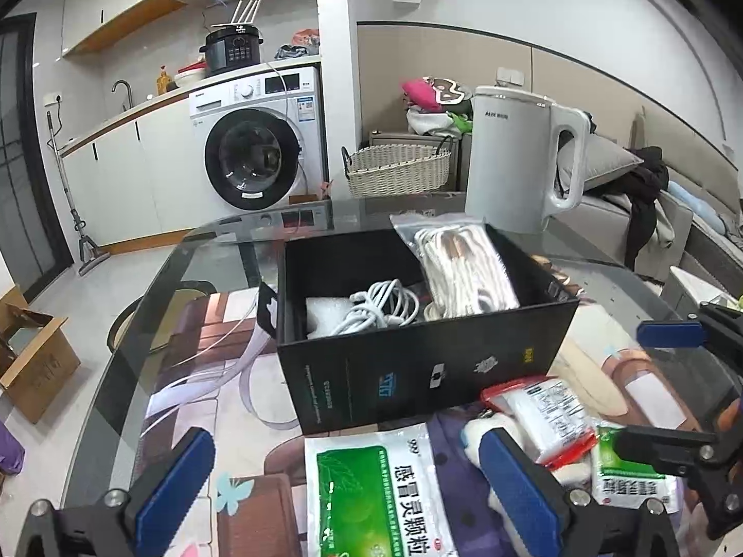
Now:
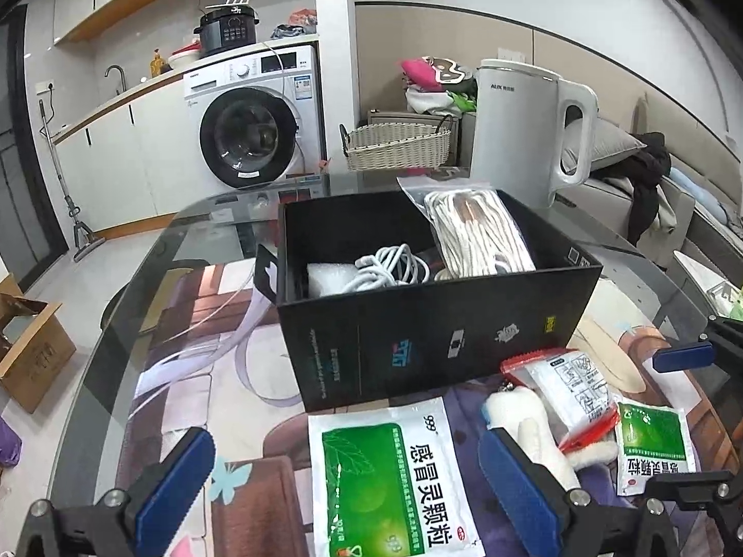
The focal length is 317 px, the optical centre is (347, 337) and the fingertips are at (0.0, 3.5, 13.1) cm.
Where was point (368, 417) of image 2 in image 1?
[358, 440]
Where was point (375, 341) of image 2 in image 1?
[364, 374]
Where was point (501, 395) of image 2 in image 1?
[479, 421]
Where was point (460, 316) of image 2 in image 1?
[442, 350]
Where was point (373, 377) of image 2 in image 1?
[363, 405]
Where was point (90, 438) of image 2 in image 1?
[100, 456]
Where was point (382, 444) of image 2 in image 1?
[370, 464]
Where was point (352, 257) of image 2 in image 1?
[347, 292]
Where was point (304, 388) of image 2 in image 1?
[301, 413]
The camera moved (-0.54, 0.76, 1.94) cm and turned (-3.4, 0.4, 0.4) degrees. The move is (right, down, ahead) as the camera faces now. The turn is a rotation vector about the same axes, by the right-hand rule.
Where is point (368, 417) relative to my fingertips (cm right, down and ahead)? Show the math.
Match in image 1: (358, 440)
Lens distortion: small
Without the rotation = (358, 440) rotated by (3.4, -0.4, -0.4) degrees = (356, 419)
Disparity in x = 356 − 368 = -12 px
Pixels from centre = 356 − 347 = 9 px
Depth = (focal length × move right − pixels from centre × move ahead) / disparity = (317 × (-0.54) − 9 × 1.94) / (-12) = (-171.18 − 17.46) / (-12) = -188.64 / (-12) = 15.7 cm
Right of the camera = (x − centre x) × depth / focal length = (368 − 347) × 15.7 / 317 = 1.0 cm
Down from the camera = (y − centre y) × depth / focal length = (417 − 337) × 15.7 / 317 = 4.0 cm
From the fingertips = (right, down, depth) − fingertips = (1.0, 4.0, 15.7) − (0.0, 3.5, 13.1) = (1.0, 0.5, 2.6) cm
Between the fingers? no
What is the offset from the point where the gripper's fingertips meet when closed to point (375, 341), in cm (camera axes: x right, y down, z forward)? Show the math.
Match in image 1: (364, 374)
Lens distortion: small
Without the rotation = (364, 374) rotated by (3.4, -0.4, -0.4) degrees = (362, 355)
Disparity in y = 355 − 341 = 14 px
Pixels from centre = 355 − 337 = 18 px
Depth = (focal length × move down − pixels from centre × move ahead) / disparity = (317 × 0.76 − 18 × 1.94) / 14 = (240.92 − 34.92) / 14 = 206 / 14 = 14.7 cm
Right of the camera = (x − centre x) × depth / focal length = (375 − 347) × 14.7 / 317 = 1.3 cm
Down from the camera = (y − centre y) × depth / focal length = (341 − 337) × 14.7 / 317 = 0.2 cm
From the fingertips = (right, down, depth) − fingertips = (1.3, 0.2, 14.7) − (0.0, 3.5, 13.1) = (1.3, -3.3, 1.6) cm
Between the fingers? no
